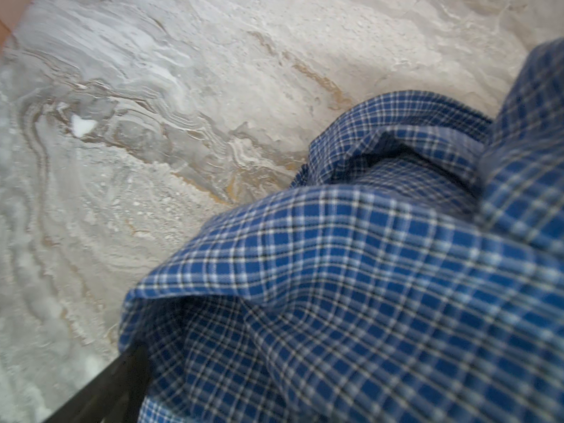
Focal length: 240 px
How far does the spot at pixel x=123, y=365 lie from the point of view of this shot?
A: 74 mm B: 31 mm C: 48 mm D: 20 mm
A
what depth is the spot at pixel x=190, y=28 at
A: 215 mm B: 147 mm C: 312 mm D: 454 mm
A
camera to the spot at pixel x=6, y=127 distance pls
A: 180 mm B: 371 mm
A
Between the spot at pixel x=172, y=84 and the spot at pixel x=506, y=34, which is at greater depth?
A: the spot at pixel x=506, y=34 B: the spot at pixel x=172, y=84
A
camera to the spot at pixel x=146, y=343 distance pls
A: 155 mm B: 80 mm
B
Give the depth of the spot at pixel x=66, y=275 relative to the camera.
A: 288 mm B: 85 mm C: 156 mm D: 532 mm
C
